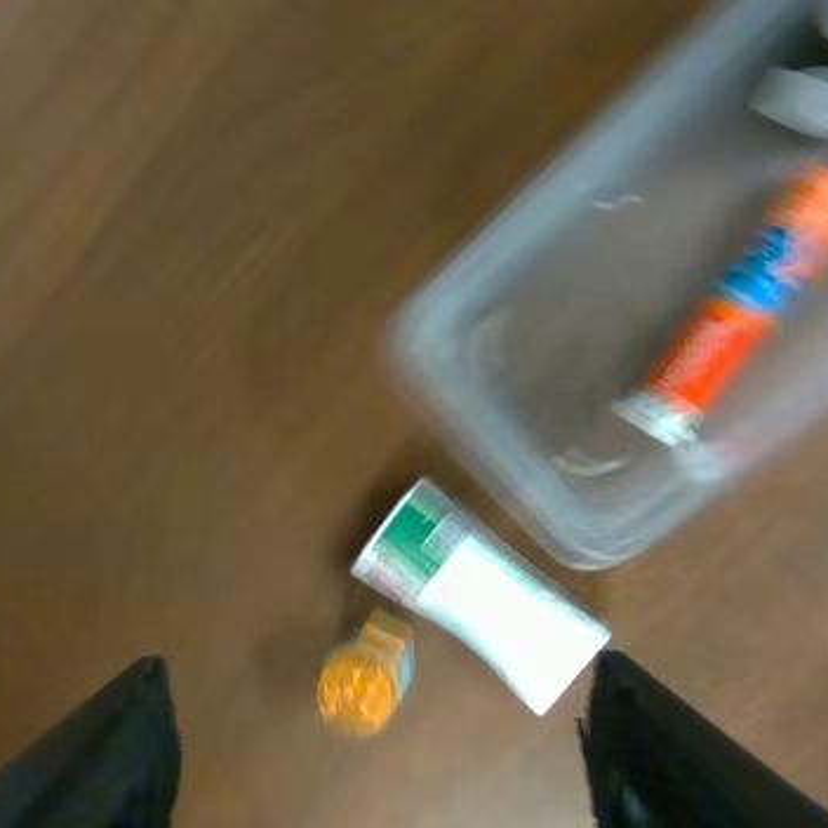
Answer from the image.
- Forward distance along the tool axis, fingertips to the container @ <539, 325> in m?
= 0.305
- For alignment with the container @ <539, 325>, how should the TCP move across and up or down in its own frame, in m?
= right: 0.077 / down: 0.055
